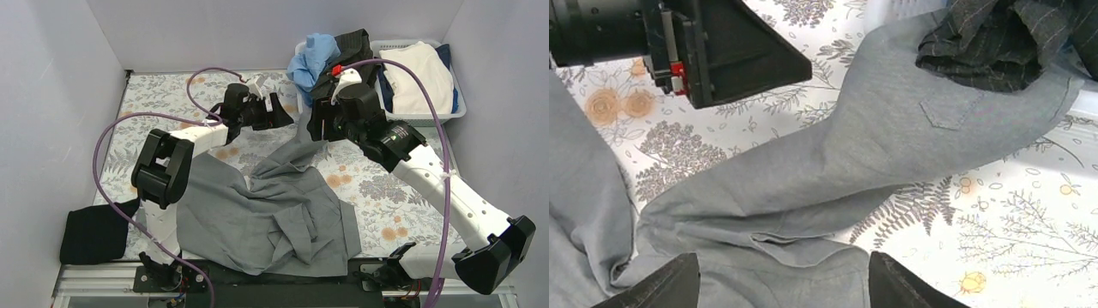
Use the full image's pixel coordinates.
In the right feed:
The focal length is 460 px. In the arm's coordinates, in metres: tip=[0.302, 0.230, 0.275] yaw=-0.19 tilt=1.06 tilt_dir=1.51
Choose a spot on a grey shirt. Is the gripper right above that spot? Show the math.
Grey shirt: pixel (787, 307)
Going straight down, the gripper lands at: (850, 277)
Gap right in the image ≈ -0.055 m
Gap up in the image ≈ -0.026 m
Image right, in the arm's axes = (cos(yaw), sin(yaw)) = (cos(-0.19), sin(-0.19)) = (0.982, -0.189)
Image up, in the arm's axes = (-sin(yaw), cos(yaw)) = (0.189, 0.982)
Move = gap right × image right + gap up × image up = -0.055 × (0.982, -0.189) + (-0.026) × (0.189, 0.982) = (-0.059, -0.015) m
Goal = tip + move = (0.302, 0.230) + (-0.059, -0.015) = (0.243, 0.215) m
Length of the move = √((-0.059)² + (-0.015)²) = 0.061 m
Lined up (within 0.02 m)? 0.061 ≥ 0.02, so no
